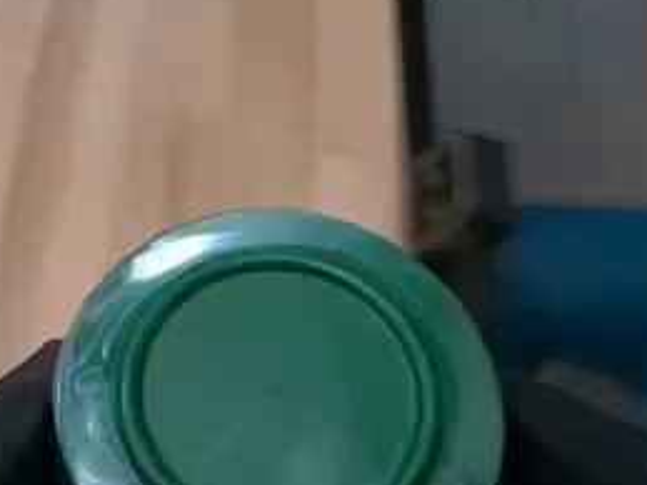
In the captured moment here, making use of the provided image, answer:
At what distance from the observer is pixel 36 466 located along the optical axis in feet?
0.242

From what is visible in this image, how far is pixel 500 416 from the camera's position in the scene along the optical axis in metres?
0.085

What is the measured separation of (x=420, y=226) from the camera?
0.376 m

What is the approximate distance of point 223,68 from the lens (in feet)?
1.322

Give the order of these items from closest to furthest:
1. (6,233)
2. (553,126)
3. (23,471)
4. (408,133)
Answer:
(23,471)
(6,233)
(408,133)
(553,126)

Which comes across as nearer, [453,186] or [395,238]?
[453,186]

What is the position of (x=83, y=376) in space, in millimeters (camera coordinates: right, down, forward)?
(-25, 14, 82)

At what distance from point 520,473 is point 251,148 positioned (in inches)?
12.39

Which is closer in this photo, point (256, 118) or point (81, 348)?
point (81, 348)

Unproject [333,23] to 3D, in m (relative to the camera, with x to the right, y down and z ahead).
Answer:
(0.004, -0.117, 0.442)

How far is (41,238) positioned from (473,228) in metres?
0.178

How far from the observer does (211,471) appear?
0.077m

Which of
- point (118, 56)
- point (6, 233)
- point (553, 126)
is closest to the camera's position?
point (6, 233)

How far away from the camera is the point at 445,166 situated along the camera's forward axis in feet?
1.187

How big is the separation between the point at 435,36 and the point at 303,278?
1.318 feet

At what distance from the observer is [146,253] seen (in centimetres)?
9.1

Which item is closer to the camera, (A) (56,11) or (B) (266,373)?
(B) (266,373)

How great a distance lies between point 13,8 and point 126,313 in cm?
34.3

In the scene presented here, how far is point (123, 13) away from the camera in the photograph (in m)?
0.399

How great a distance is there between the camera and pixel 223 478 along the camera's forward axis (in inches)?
3.04

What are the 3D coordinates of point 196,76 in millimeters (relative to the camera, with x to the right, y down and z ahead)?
(-63, -82, 395)

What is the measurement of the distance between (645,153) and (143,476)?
177.8 cm
